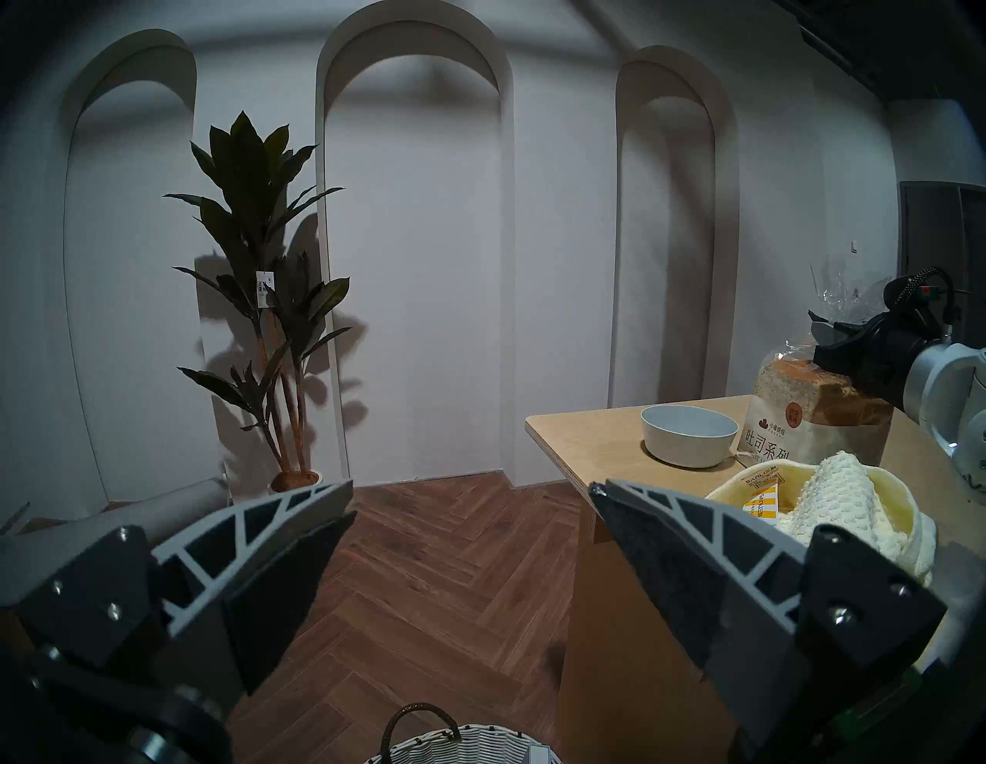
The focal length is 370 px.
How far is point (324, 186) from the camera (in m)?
1.496
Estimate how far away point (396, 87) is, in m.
1.489
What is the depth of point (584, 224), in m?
1.641
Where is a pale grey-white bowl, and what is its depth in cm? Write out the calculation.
Location: (672, 444)
Edge pixels: (643, 429), (731, 442)
Size in pixels = √((731 − 643)² + (442 − 429)²) = 89 px
Actual size ≈ 10.2 cm
Distance = focal length × actual size ÷ size in pixels = 370 × 10.2 ÷ 89 = 42.4 cm
